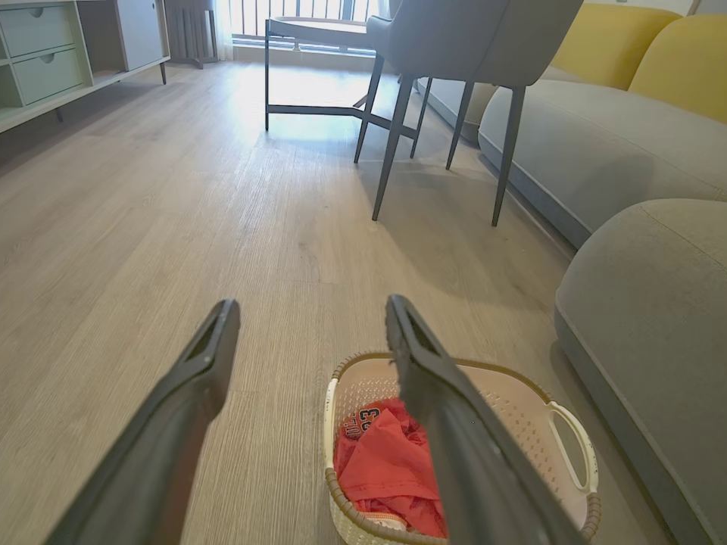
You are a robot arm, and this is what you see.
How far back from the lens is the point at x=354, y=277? Approximately 94.4 cm.
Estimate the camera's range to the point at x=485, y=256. 109.6 cm, roughly.
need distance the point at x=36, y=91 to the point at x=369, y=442 That's roughly 161.4 cm.
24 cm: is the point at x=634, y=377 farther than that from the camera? Yes
